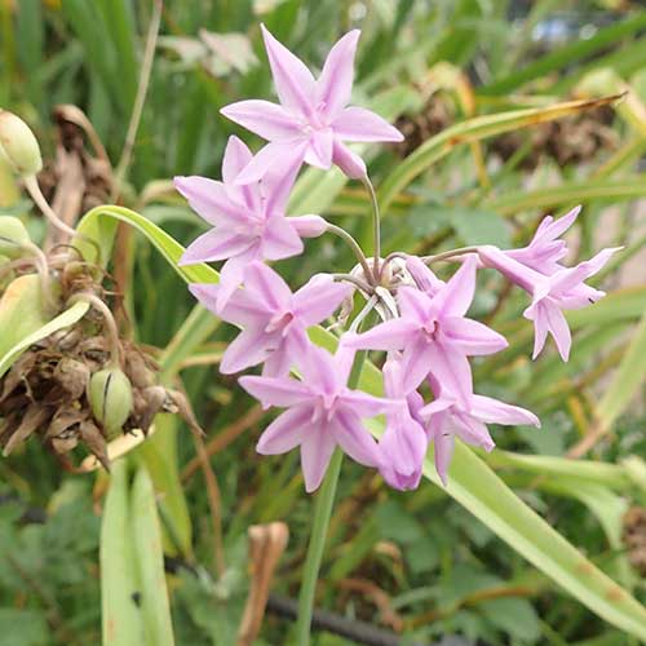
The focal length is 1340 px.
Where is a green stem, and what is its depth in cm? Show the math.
Position in the image: (375, 225)
Endpoints: (367, 176), (377, 281)
Size in the image = √((377 − 367)² + (281 − 176)²) = 105 px
Physical size ≈ 1.6 cm
Depth = focal length × physical size ÷ size in the image = 1340 × 1.6 ÷ 105 = 20.4 cm
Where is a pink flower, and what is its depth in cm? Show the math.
Position in the image: (309, 114)
Endpoints: (225, 115), (380, 116)
Size in the image = √((380 − 225)² + (116 − 115)²) = 155 px
Physical size ≈ 2.2 cm
Depth = focal length × physical size ÷ size in the image = 1340 × 2.2 ÷ 155 = 19.0 cm
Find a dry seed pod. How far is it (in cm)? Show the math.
Position in the image: (110, 399)
Endpoints: (107, 368), (113, 438)
Size in the image = √((113 − 107)² + (438 − 368)²) = 70 px
Physical size ≈ 1.1 cm
Depth = focal length × physical size ÷ size in the image = 1340 × 1.1 ÷ 70 = 21.1 cm
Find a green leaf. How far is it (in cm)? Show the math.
Position in the image: (151, 231)
Endpoints: (82, 220), (217, 274)
Size in the image = √((217 − 82)² + (274 − 220)²) = 145 px
Physical size ≈ 2.6 cm
Depth = focal length × physical size ÷ size in the image = 1340 × 2.6 ÷ 145 = 24.0 cm
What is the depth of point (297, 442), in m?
0.191
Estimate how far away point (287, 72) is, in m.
0.191
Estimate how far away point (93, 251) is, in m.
0.249
